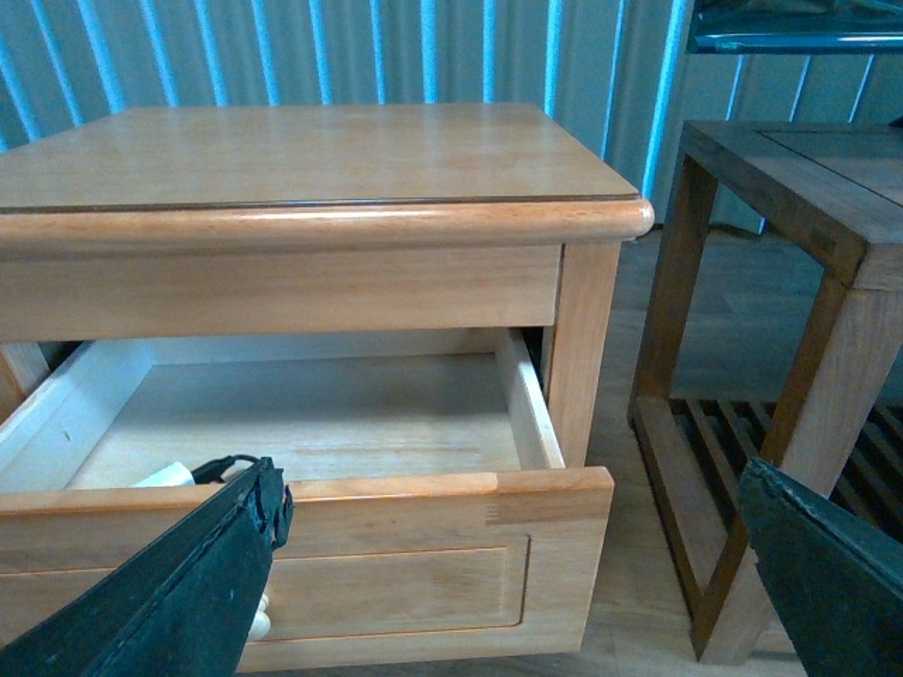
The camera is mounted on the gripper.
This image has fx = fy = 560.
How far to the side of the end effector does the drawer at <446, 536> lie? No need to be exact. Answer: left: 1 centimeter
Compute the up-down displacement of the drawer at <446, 536> from the gripper's pointing axis in the tool frame. No need to be exact. Answer: down: 16 centimeters
